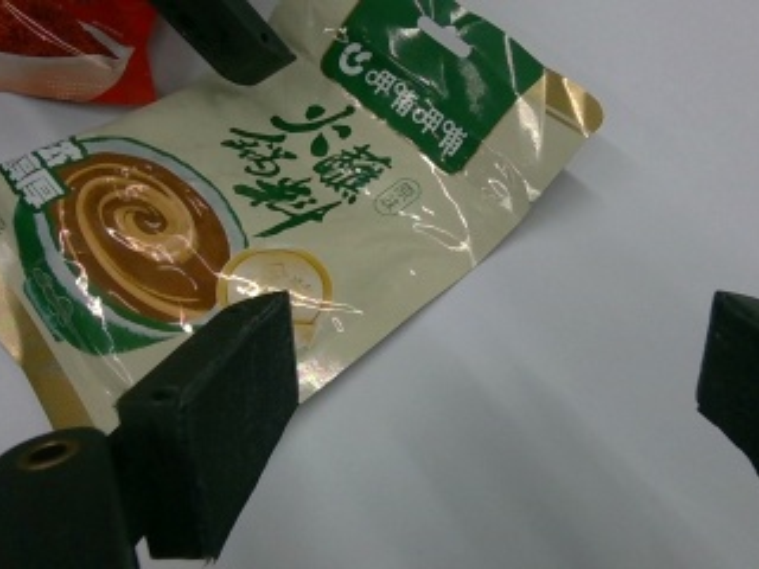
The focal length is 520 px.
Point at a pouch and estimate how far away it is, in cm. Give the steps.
Location: (273, 202)
Opposite edges: (11, 353), (542, 64)
Apparent span = sqrt((542 - 11)^2 + (353 - 64)^2) = 605 px
Real span: about 17.5 cm
Depth = focal length * real span / apparent span = 520 * 17.5 / 605 = 15.0 cm
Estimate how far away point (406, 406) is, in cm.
13.7
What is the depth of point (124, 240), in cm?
13.6
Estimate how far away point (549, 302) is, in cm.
15.7
